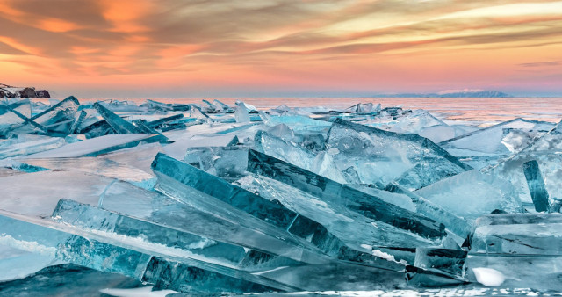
<question>I want to know how far the ice shard seen at x=167, y=238 is from the camera. Use m.</question>
<answer>2.56</answer>
